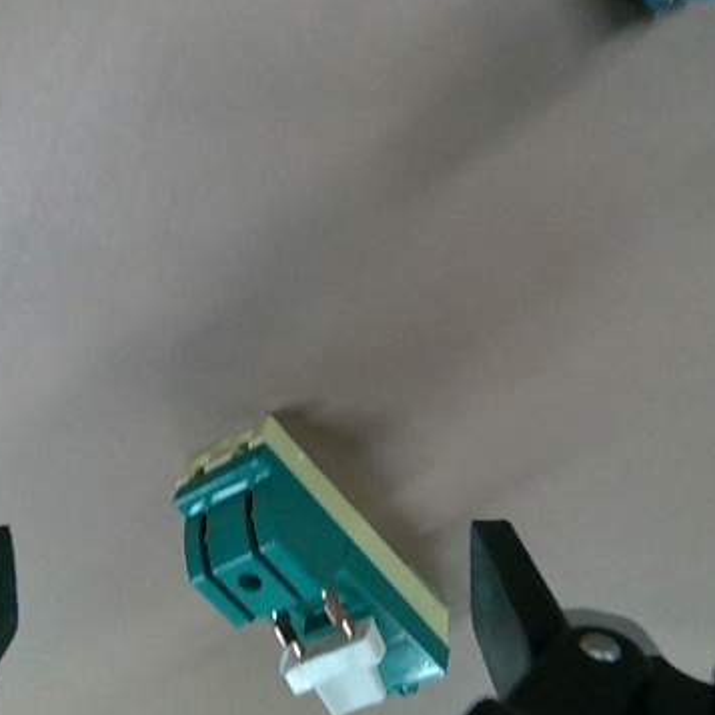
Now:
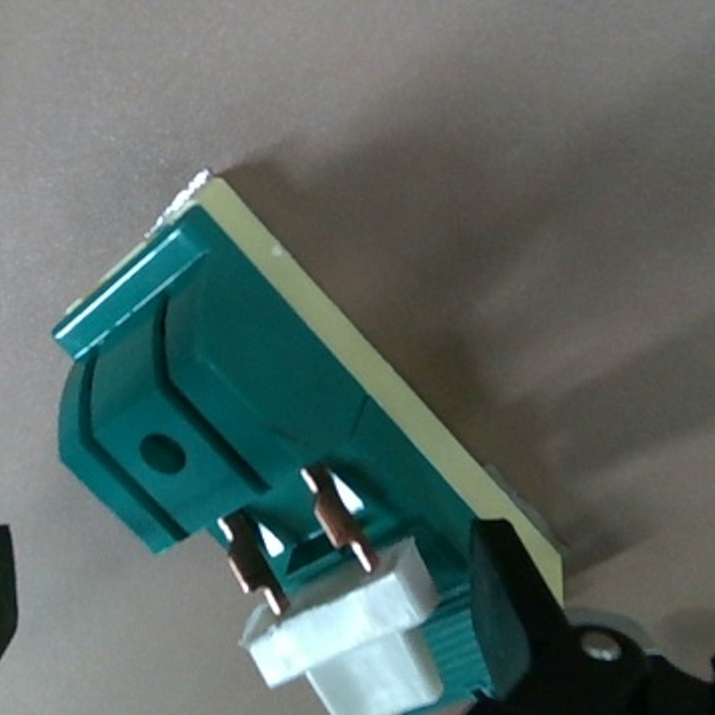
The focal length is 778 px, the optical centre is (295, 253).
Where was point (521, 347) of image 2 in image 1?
[432, 507]
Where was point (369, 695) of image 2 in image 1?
[348, 698]
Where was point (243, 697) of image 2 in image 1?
[249, 687]
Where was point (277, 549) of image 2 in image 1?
[297, 620]
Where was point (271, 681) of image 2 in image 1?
[296, 691]
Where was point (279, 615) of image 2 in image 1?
[300, 657]
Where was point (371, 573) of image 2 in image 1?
[352, 638]
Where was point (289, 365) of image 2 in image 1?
[313, 531]
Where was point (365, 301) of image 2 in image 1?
[347, 479]
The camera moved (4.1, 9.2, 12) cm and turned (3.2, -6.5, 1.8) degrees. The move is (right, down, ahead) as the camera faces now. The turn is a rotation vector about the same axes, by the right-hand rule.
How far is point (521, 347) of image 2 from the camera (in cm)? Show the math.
Same point in image 1: (432, 507)
Lens distortion: small
With the camera's turn undone = (432, 507) rotated by (-3.2, 6.5, -1.8) degrees = (538, 558)
Shift in y = 558 - 347 = 211 px
Pixels from centre = 558 - 253 = 305 px
Depth = (focal length * move down - pixels from centre * move ahead) / shift = (778 * 9.2 - 305 * 12) / 211 = (7157.6 - 3660) / 211 = 3497.6 / 211 = 16.6 cm
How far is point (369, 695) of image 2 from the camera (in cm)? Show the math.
Same point in image 1: (348, 698)
Lens distortion: small
With the camera's turn undone = (348, 698) rotated by (-3.2, 6.5, -1.8) degrees = (457, 762)
Shift in x = 457 - 369 = 88 px
Pixels from centre = 457 - 295 = 162 px
Depth = (focal length * move right - pixels from centre * move ahead) / shift = (778 * 4.1 - 162 * 12) / 88 = (3189.8 - 1944) / 88 = 1245.8 / 88 = 14.2 cm
